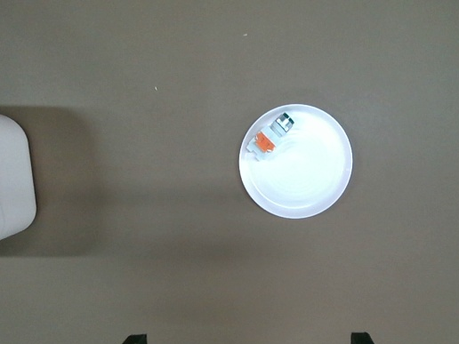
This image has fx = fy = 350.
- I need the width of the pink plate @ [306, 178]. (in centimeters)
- That'd be about 18.9 centimeters.
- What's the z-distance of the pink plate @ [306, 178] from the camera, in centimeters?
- It's about 58.5 centimeters away.
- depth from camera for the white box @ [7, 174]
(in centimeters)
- 50.9 centimeters, roughly.
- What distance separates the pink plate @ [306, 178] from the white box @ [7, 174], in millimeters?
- Estimated: 459 millimeters.
